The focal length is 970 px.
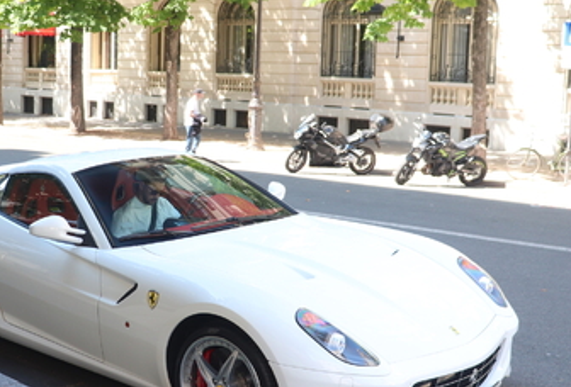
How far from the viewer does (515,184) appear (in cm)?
1959

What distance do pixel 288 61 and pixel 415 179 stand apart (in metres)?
13.1

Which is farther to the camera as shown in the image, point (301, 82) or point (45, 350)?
point (301, 82)

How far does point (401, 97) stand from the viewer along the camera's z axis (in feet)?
96.7

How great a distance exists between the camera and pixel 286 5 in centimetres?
3230

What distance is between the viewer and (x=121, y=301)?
17.9 feet

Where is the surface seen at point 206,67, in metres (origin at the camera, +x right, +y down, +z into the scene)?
(-2.89, -4.62, 35.24)

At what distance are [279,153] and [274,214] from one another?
18.6 m

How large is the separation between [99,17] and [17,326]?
75.2 ft

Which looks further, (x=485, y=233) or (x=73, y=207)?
(x=485, y=233)

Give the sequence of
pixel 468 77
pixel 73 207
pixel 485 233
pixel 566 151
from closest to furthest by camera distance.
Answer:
pixel 73 207
pixel 485 233
pixel 566 151
pixel 468 77

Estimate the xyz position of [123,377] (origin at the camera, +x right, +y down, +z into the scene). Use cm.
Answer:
(-94, 107, 557)

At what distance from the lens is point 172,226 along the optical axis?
19.6 feet

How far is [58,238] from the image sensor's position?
18.6 feet

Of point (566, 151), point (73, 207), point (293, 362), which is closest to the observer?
point (293, 362)

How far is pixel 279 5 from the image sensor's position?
32.4 metres

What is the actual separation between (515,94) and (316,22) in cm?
783

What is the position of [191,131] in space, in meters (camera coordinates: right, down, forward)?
(-2.28, -1.50, 23.27)

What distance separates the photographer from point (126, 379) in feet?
18.2

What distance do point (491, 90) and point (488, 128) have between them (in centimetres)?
104

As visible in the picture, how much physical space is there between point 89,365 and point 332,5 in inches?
1073

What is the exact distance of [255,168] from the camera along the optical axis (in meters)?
21.2

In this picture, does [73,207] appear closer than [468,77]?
Yes
